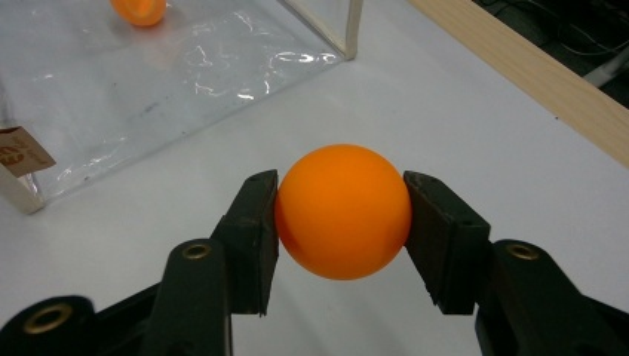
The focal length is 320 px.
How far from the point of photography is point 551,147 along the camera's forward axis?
240 mm

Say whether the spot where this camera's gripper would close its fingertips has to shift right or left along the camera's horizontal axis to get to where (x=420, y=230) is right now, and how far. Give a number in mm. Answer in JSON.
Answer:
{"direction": "right", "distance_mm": 17}

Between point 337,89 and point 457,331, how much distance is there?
18.0 centimetres

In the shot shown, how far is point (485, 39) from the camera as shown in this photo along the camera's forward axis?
32.9 cm

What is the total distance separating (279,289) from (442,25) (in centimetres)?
31.0

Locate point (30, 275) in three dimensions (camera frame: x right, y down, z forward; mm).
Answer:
(-150, 52, 169)

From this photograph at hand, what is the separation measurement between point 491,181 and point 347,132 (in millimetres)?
105

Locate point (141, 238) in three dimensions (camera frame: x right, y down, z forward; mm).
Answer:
(-98, 35, 184)

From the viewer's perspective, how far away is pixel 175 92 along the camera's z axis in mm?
236

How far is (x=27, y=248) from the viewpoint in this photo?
6.92 inches

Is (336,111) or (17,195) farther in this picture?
(336,111)

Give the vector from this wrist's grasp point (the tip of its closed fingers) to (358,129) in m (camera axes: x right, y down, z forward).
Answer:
(0.023, -0.041, 0.121)

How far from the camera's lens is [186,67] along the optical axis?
24.9 centimetres

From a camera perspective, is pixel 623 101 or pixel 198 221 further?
pixel 623 101

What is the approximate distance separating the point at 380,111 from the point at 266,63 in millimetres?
99

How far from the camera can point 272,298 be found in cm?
17.4

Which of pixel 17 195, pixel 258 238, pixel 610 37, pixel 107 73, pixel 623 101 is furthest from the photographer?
pixel 610 37

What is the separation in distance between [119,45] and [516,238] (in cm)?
32.2

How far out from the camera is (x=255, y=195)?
3.01 inches

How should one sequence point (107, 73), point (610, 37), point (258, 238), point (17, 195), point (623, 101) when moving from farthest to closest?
point (610, 37)
point (623, 101)
point (107, 73)
point (17, 195)
point (258, 238)

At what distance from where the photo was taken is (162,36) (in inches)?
10.37

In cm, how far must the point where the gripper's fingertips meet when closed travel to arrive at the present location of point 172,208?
12.5

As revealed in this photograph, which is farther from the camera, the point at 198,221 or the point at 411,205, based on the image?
the point at 198,221

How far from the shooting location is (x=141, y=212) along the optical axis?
0.191 m

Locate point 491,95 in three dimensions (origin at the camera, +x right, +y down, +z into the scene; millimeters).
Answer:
(145, -67, 261)

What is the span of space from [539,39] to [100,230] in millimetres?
1665

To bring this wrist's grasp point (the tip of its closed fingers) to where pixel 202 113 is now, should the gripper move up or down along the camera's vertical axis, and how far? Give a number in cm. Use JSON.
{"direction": "up", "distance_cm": 5.2}
